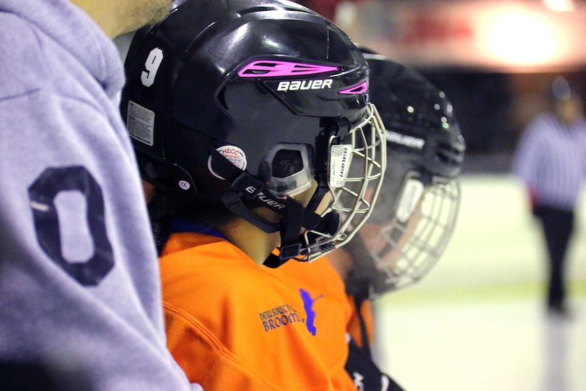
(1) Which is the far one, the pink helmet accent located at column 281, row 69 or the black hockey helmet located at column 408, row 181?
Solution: black hockey helmet
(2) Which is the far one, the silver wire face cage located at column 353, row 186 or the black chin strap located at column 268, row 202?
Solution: silver wire face cage
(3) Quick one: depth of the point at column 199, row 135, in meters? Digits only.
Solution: 1.03
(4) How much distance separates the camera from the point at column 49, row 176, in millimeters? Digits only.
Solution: 735
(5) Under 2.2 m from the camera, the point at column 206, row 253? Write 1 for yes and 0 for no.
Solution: 1
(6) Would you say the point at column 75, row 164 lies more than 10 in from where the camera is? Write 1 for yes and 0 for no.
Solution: 1
